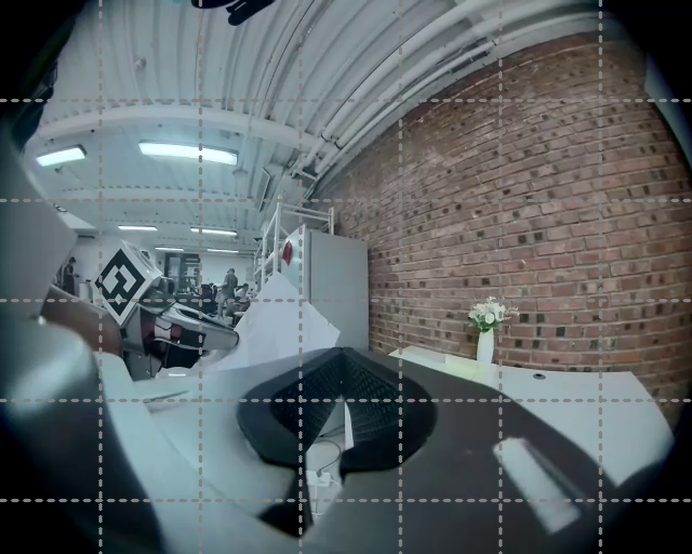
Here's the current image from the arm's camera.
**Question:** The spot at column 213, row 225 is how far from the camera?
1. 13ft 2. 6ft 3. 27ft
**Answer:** 1

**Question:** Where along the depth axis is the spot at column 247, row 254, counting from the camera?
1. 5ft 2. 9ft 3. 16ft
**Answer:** 3

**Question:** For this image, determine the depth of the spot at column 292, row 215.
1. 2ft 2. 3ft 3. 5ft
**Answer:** 3

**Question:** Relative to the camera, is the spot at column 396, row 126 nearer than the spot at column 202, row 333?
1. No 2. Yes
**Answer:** 1

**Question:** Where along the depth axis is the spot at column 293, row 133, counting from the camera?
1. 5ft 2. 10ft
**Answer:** 1

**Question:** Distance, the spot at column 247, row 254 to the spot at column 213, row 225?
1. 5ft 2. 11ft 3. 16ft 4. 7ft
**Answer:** 1

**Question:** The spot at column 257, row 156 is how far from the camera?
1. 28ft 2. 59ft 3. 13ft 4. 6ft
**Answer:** 4

